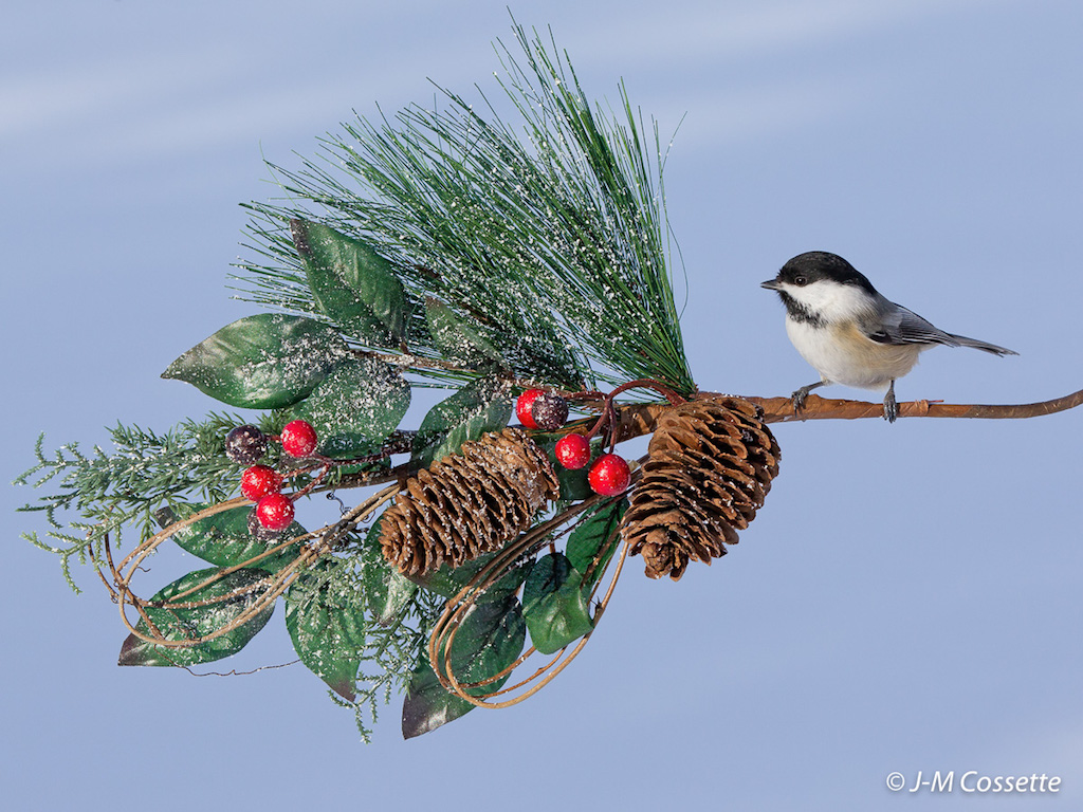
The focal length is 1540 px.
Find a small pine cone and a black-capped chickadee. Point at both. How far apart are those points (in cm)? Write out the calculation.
Small pine cone: at (698, 484), depth ≈ 65.1 cm
Black-capped chickadee: at (854, 327), depth ≈ 71.1 cm
Offset across the image ≈ 10.4 cm
Depth offset = 71.1 - 65.1 = 6.0 cm
Total distance = √(offset across the image² + depth offset²) = √(10.4² + 6.0²) = 12.0 cm
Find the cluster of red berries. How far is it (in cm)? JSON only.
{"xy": [572, 444], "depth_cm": 64.8}
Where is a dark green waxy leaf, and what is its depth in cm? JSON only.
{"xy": [261, 361], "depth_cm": 67.1}
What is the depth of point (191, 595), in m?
0.710
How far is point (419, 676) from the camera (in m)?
0.712
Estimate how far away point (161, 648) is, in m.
0.714
